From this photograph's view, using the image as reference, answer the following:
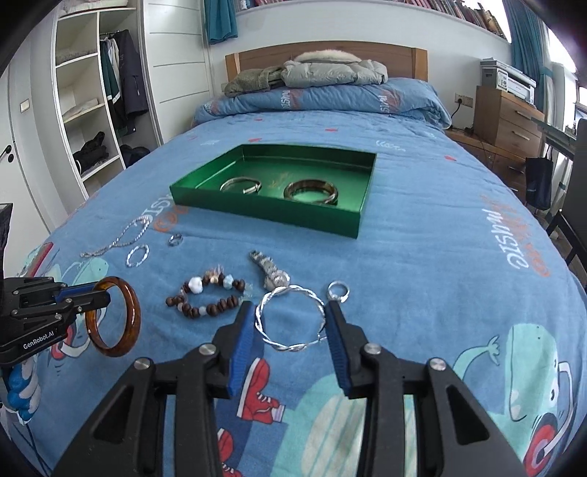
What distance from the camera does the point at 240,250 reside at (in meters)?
0.24

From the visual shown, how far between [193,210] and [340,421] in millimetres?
326

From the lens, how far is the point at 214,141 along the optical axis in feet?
2.24

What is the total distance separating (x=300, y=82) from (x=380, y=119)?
50.0cm

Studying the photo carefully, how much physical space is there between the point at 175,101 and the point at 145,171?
1.16m

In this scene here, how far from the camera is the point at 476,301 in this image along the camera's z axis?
0.515 feet

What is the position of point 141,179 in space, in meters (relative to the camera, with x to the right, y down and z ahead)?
(-0.417, -0.188, 0.509)

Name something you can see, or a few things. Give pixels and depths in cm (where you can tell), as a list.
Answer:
- green tray [205,196]: 30.2 cm
- twisted silver bangle [291,319]

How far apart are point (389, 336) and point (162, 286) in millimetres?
224

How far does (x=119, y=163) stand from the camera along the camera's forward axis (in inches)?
41.23

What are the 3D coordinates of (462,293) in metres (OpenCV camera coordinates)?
(0.167, 0.045, 0.168)

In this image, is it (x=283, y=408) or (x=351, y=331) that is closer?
(x=351, y=331)

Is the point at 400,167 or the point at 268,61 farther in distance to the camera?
the point at 268,61

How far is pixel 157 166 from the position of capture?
1.897 feet

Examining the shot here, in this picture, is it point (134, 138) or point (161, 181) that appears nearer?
point (161, 181)

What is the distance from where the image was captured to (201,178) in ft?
1.27

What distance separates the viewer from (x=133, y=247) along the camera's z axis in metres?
0.27

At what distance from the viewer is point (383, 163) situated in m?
0.42
